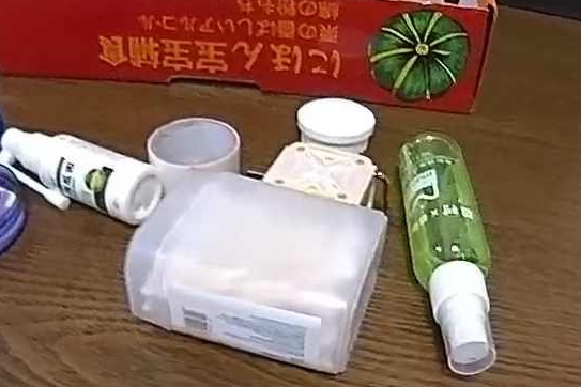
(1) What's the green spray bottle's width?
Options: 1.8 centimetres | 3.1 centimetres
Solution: 3.1 centimetres
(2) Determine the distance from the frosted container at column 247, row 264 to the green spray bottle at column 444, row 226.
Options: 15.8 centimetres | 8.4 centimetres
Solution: 8.4 centimetres
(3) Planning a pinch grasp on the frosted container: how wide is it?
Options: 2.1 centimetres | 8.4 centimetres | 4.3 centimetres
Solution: 8.4 centimetres
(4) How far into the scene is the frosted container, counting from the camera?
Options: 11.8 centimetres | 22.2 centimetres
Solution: 22.2 centimetres
